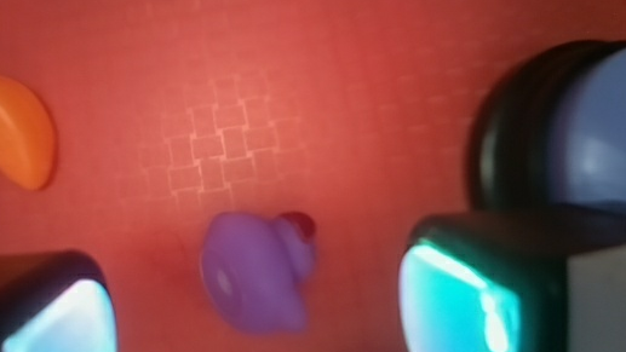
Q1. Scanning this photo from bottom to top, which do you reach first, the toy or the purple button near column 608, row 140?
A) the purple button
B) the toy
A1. B) the toy

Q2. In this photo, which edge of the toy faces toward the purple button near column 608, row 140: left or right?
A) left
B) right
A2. B) right

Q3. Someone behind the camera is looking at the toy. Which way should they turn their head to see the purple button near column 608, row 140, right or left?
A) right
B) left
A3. A) right

